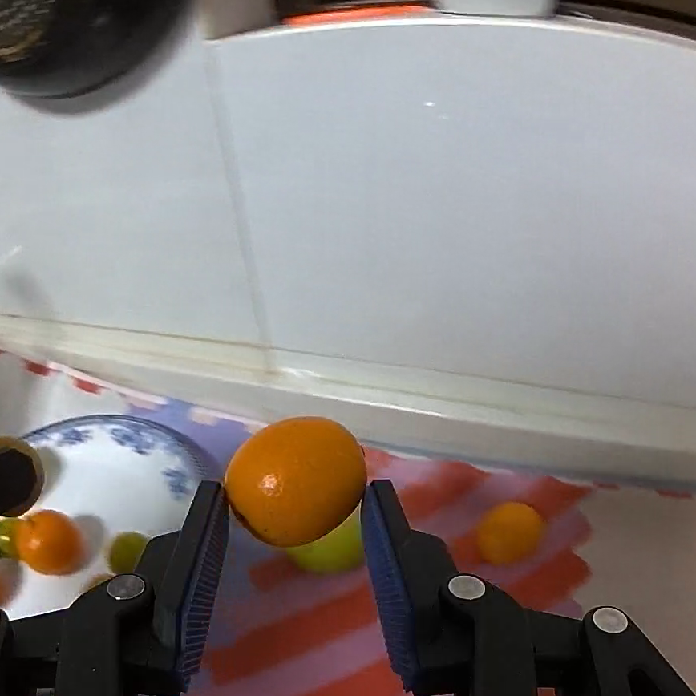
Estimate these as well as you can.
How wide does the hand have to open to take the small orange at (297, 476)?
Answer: About 3.4 cm.
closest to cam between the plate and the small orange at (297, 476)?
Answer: The small orange.
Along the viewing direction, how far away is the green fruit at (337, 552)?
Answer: About 22.8 cm.
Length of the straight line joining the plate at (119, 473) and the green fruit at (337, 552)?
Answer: About 16.7 cm.
